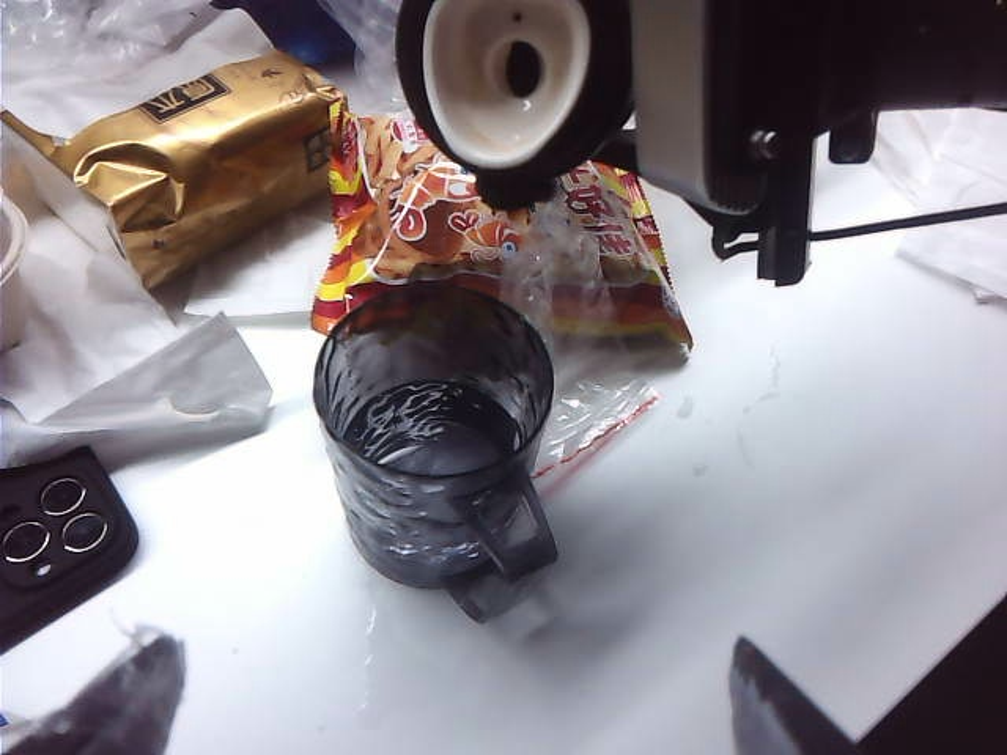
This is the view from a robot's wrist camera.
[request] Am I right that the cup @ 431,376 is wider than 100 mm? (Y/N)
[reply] N
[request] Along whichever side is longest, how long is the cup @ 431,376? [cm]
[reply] 11.5 cm
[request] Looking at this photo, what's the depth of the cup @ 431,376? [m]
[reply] 0.280 m
